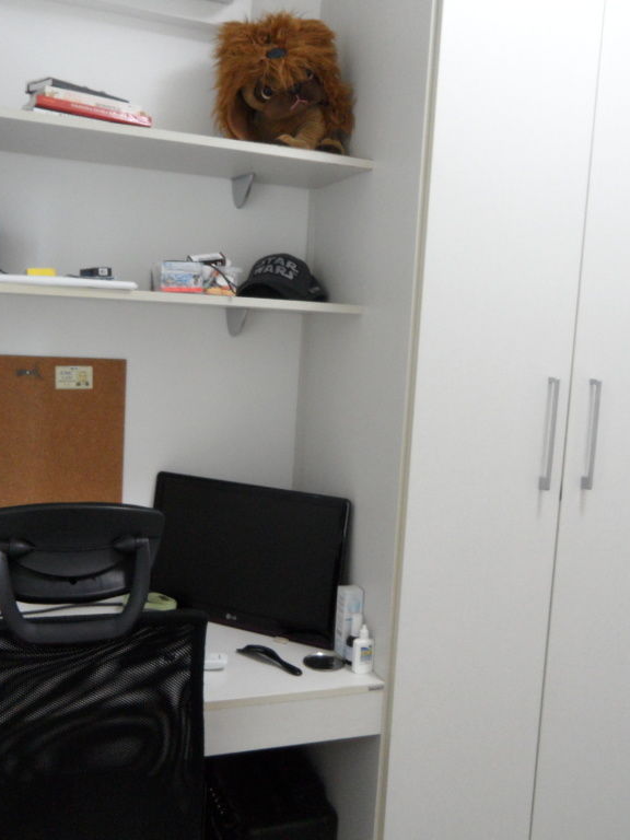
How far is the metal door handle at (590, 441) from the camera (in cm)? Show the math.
Endpoints: (596, 378), (586, 491)
Real size ~ 22.4 cm
Size in the image = sqrt((596 - 586)**2 + (491 - 378)**2) = 113 px
Focal length ~ 780 px
Depth = focal length * real size / size in the image = 780 * 22.4 / 113 = 154.6 cm
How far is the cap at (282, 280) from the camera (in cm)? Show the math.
Endpoints: (237, 286), (328, 293)
Real size ~ 19.9 cm
Size in the image = sqrt((328 - 237)**2 + (293 - 286)**2) = 91 px
Depth = focal length * real size / size in the image = 780 * 19.9 / 91 = 170.6 cm
